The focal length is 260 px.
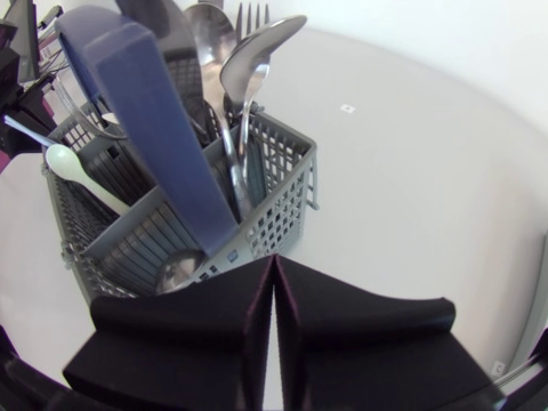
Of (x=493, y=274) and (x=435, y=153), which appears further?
(x=435, y=153)

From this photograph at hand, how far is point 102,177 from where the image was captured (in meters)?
0.20

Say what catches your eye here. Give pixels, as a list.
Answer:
- polished steel spoon (264,51)

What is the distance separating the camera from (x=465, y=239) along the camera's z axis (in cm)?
22.2

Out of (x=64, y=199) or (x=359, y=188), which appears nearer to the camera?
(x=64, y=199)

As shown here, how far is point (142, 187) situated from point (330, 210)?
7.28 inches

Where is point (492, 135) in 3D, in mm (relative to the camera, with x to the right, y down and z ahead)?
(362, -111, 305)

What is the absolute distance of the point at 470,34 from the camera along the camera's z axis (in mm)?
309

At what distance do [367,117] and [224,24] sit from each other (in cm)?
25.4

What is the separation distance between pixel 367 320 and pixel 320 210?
0.22 metres

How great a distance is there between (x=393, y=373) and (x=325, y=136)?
0.992ft

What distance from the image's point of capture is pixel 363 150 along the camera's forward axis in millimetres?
295

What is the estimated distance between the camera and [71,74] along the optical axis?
0.57 metres

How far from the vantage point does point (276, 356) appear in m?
0.18

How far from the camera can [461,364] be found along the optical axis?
31 mm

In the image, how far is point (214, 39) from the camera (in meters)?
0.13

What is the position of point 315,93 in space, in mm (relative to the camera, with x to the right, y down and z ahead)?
(63, -169, 363)

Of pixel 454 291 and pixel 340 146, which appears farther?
pixel 340 146
